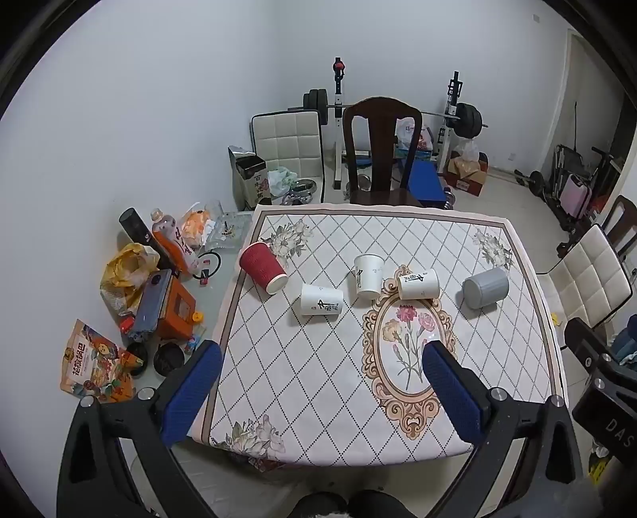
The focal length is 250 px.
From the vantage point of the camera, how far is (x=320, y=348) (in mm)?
509

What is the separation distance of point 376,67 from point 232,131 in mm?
1494

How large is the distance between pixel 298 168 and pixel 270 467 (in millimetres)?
1499

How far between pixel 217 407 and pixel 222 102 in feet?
3.91

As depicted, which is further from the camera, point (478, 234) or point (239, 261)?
point (478, 234)

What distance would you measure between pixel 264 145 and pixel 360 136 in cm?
126.6

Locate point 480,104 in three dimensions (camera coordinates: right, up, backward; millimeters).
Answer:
(1608, 1658, -1623)

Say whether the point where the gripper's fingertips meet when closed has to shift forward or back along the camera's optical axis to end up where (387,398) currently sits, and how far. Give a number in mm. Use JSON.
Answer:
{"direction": "forward", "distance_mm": 302}

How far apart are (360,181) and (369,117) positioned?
83.0cm

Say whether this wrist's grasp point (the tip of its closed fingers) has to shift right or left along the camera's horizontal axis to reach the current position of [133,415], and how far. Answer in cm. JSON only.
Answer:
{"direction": "left", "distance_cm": 6.0}

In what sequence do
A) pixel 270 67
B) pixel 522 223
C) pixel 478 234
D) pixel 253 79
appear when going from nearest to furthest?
pixel 478 234 → pixel 253 79 → pixel 270 67 → pixel 522 223

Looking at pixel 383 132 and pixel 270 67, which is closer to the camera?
pixel 383 132

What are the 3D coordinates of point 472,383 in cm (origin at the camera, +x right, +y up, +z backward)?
(5.8, -4.3, -7.3)

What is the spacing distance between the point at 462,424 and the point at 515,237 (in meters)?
0.88

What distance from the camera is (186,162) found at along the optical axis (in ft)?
2.42

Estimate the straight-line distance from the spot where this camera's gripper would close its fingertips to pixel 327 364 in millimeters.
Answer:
392

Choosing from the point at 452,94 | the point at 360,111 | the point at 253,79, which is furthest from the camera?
the point at 452,94

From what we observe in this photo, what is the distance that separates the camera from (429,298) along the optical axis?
1.833 ft

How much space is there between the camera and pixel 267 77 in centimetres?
133.1

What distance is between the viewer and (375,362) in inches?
18.93

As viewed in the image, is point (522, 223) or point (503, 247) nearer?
point (503, 247)

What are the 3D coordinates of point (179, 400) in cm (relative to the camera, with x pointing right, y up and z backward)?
(-5.0, -4.7, -6.8)

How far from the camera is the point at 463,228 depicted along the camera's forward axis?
2.277ft

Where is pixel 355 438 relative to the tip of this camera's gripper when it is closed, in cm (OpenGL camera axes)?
(6.9, -29.0, -25.7)

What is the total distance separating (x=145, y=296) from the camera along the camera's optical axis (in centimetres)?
46.1

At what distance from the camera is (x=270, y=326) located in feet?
1.80

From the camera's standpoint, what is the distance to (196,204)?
715 mm
